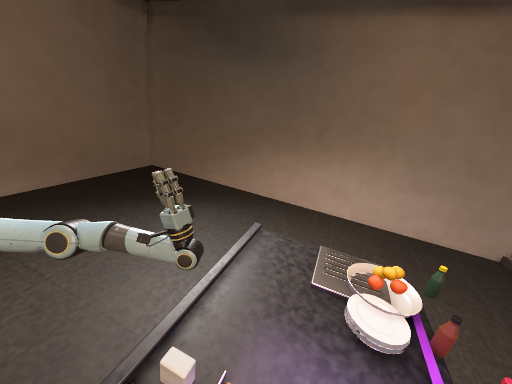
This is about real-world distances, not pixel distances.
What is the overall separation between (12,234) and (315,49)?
13.961 ft

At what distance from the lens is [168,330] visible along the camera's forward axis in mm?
848

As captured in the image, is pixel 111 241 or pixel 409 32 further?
pixel 409 32

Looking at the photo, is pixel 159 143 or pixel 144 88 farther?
pixel 159 143

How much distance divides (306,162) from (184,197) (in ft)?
7.936

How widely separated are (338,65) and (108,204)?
14.249ft

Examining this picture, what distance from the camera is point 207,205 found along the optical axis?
3955 millimetres

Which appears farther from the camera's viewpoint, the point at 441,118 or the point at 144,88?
the point at 144,88

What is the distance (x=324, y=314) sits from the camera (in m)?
1.052

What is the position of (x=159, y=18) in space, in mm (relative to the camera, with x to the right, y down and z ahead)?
(-2003, -3602, 4541)

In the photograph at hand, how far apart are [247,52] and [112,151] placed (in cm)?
344.9

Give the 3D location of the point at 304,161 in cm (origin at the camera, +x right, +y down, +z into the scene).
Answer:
(93.3, -58.7, 420.9)

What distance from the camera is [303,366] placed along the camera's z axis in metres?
0.821

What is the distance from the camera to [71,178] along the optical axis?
13.451 ft

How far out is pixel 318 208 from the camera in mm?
4361

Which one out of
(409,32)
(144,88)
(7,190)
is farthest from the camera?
(144,88)

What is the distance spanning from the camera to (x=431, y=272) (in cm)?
295.9

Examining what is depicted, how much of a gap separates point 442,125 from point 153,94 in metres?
5.665

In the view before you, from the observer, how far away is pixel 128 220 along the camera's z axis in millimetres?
3151

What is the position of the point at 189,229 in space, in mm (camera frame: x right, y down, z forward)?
(-174, 98, 574)

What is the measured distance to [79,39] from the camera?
12.065 ft

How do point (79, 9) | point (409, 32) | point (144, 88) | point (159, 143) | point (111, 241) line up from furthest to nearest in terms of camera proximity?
point (159, 143) > point (144, 88) > point (79, 9) > point (409, 32) > point (111, 241)

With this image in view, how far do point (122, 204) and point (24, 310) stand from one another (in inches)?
78.66
